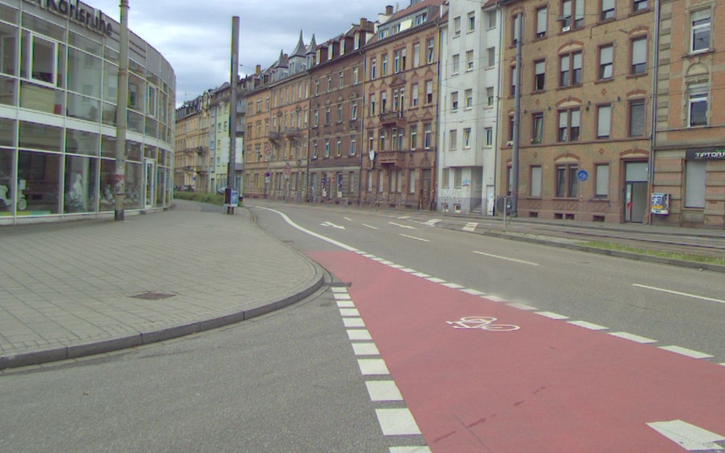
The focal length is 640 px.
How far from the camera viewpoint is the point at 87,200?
25518 mm

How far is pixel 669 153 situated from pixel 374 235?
67.6 feet

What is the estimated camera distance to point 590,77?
1460 inches

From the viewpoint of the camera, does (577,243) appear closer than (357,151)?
Yes

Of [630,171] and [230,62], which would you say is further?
[630,171]

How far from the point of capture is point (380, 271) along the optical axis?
12006mm

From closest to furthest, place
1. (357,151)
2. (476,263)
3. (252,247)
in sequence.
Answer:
(476,263) < (252,247) < (357,151)

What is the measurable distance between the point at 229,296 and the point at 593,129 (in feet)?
108

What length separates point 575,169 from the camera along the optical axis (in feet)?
115

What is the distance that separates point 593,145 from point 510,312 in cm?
3145

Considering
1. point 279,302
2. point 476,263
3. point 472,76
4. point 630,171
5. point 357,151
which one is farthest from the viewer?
point 357,151

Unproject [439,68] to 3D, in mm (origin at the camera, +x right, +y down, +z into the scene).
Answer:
(6188, -12138, 50340)

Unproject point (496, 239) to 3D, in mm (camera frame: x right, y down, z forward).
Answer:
(3978, 346, 19110)

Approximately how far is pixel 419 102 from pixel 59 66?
36.0 meters

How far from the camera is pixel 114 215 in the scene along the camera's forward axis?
22.0 metres

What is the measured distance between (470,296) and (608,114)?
30.3 meters

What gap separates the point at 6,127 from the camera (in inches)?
794

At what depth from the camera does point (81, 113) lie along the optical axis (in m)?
22.0

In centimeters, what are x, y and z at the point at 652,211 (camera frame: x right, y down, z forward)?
(1528, -76, 3386)

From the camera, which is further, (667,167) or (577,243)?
(667,167)

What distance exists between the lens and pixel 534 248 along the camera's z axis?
54.4 ft

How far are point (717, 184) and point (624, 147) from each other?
5614 mm

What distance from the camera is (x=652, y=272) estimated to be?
12209mm
